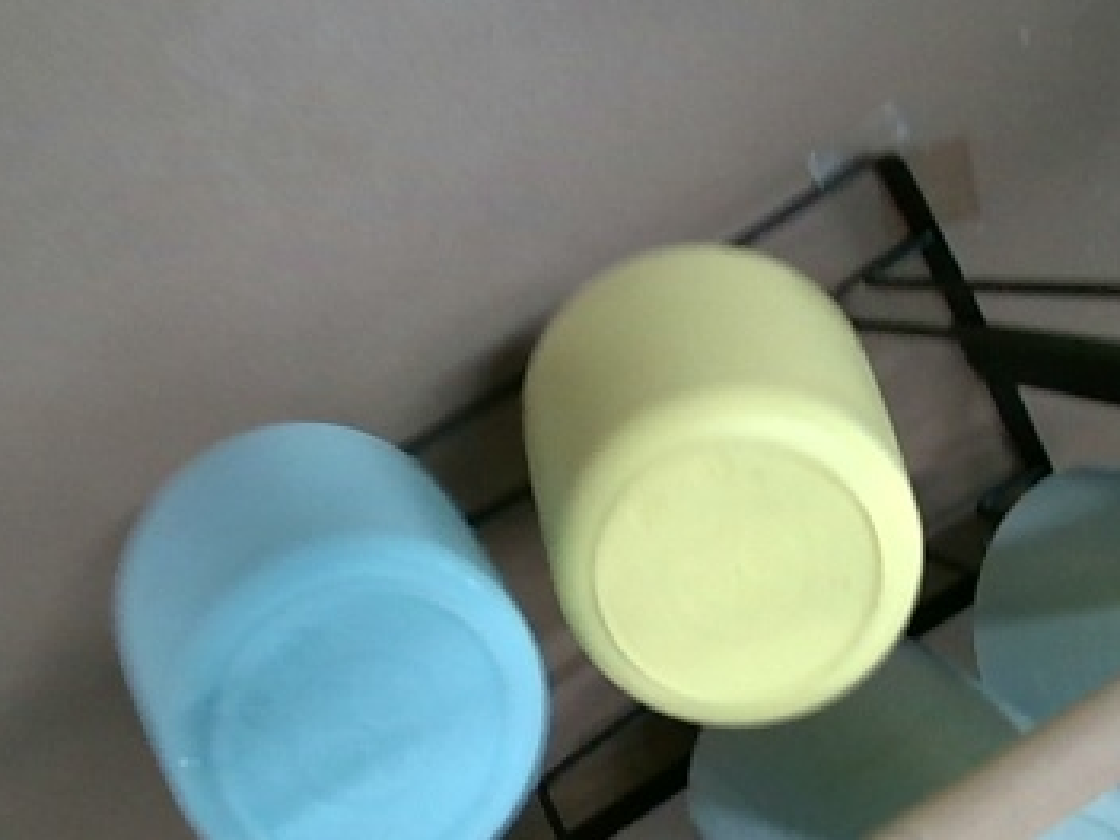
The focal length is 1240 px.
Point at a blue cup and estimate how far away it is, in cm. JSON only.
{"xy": [329, 666], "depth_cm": 18.4}
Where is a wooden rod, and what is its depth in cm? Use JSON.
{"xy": [949, 835], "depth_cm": 18.5}
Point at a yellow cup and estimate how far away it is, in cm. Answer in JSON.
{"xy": [727, 485], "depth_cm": 19.1}
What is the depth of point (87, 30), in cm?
31.4
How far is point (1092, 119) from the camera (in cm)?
36.4
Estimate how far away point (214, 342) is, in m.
0.331
